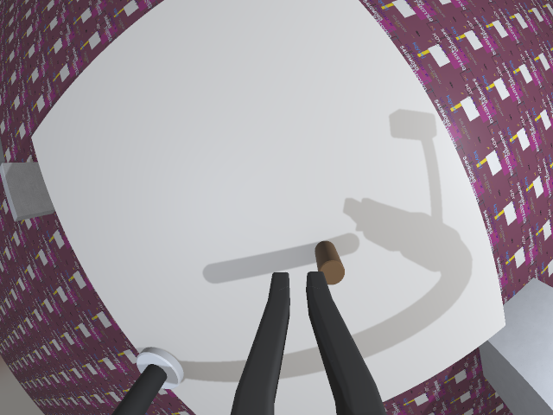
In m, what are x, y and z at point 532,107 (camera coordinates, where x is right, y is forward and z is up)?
(1.428, 0.880, 0.556)

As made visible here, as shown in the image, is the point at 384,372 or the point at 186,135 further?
the point at 384,372

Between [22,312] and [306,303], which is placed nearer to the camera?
[306,303]

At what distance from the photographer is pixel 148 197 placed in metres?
0.342

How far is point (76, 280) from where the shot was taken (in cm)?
126.2

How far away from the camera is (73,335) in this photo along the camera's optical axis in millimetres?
1348

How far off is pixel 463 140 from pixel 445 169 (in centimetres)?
95.5

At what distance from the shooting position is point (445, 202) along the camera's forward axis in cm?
30.5

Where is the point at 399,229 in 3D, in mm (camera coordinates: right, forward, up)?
(161, 316, -29)

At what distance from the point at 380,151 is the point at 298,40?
18.1 centimetres

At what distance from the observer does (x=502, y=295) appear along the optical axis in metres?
1.033

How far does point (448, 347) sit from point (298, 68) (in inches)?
19.32

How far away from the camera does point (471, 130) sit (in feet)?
3.127

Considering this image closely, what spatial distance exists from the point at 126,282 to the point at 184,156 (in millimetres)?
228

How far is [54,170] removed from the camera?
356 millimetres

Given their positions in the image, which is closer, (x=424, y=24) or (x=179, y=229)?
(x=179, y=229)

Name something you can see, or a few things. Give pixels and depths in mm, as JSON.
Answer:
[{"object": "cylinder", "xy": [329, 262], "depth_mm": 249}]

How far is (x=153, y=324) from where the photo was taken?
1.219 ft
